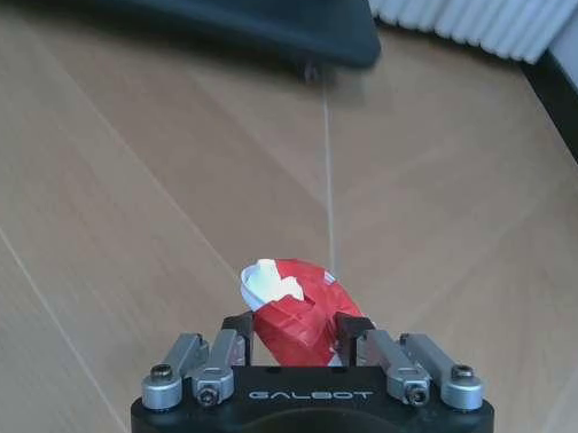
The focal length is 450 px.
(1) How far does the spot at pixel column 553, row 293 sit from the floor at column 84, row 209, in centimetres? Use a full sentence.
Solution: A straight line from the floor at column 84, row 209 to the spot at pixel column 553, row 293 would be 50.0 cm long.
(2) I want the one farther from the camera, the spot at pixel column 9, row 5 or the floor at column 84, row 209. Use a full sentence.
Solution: Comparing the spot at pixel column 9, row 5 with the floor at column 84, row 209, the object at greater depth is the spot at pixel column 9, row 5.
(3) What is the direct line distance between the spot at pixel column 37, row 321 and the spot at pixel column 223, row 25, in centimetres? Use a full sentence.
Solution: The distance from the spot at pixel column 37, row 321 to the spot at pixel column 223, row 25 is 37.3 cm.
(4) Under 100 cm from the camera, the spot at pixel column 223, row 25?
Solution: Yes.
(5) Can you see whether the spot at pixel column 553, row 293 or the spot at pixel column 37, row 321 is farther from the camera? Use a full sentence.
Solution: In this photo, of the spot at pixel column 553, row 293 and the spot at pixel column 37, row 321, the more distant one is the spot at pixel column 553, row 293.
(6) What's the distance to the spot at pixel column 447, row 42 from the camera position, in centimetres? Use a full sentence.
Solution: Looking through the camera, the spot at pixel column 447, row 42 is about 88.4 cm away.
